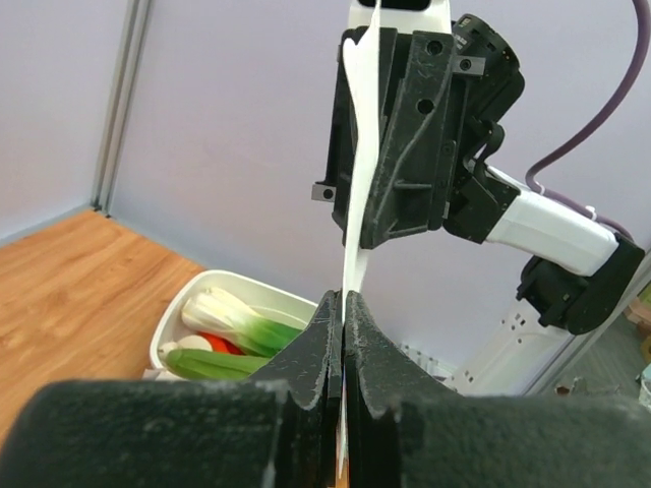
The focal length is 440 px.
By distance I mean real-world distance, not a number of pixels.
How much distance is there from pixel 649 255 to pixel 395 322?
488 millimetres

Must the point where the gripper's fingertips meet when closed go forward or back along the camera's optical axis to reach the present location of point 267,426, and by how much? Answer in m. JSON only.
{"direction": "back", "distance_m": 0.116}

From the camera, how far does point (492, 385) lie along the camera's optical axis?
559 millimetres

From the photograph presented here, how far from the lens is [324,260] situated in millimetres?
922

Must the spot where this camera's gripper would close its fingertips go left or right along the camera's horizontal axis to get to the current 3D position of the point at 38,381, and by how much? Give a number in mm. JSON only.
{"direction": "left", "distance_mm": 374}

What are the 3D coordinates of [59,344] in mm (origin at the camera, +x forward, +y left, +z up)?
(630, 373, -141)

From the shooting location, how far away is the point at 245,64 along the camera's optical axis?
811 mm

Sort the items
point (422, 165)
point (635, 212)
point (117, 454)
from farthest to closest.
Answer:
point (635, 212)
point (422, 165)
point (117, 454)

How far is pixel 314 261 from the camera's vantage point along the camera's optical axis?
3.054 ft

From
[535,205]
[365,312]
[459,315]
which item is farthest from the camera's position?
[459,315]

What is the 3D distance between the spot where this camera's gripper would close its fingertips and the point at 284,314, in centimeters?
67.5

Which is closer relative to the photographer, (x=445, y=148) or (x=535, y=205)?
(x=445, y=148)

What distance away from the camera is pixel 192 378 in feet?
1.909

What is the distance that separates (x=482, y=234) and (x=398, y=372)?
30.5 centimetres

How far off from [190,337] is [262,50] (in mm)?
511

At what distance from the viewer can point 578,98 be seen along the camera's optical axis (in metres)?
0.694

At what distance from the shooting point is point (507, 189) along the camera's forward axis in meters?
0.356

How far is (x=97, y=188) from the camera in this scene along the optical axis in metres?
0.961

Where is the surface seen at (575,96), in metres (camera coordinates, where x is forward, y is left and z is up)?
(0.694, -0.407, 0.241)

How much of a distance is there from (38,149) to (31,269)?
20.2 cm

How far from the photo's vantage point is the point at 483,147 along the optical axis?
0.337 m

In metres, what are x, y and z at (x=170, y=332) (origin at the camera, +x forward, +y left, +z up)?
(0.657, 0.228, -0.131)

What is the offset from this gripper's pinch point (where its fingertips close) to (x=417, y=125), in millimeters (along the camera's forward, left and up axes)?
(59, -38, 75)

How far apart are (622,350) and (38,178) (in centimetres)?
430.5

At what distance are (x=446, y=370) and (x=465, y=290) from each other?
0.192 metres

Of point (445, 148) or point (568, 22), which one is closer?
point (445, 148)
